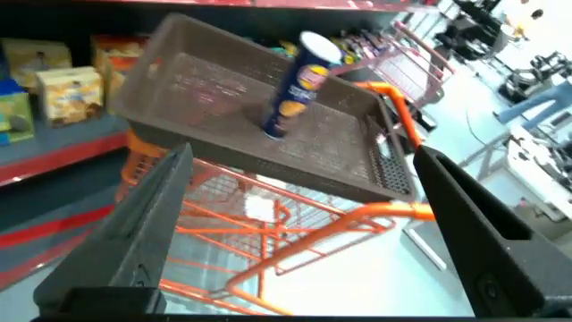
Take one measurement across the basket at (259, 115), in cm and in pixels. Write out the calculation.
Physical size ≈ 55.0 cm
Edge pixels: (135, 67), (409, 173)
Size in pixels = √((409 - 135)² + (173 - 67)²) = 294 px
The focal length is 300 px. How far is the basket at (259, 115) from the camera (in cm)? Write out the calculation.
Distance = focal length · physical size / size in pixels = 300 · 55.0 / 294 = 56.1 cm
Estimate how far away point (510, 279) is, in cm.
7.2
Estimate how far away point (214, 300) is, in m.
1.017
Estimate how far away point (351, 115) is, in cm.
81.0
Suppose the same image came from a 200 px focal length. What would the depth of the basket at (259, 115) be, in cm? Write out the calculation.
Distance = focal length · physical size / size in pixels = 200 · 55.0 / 294 = 37.4 cm
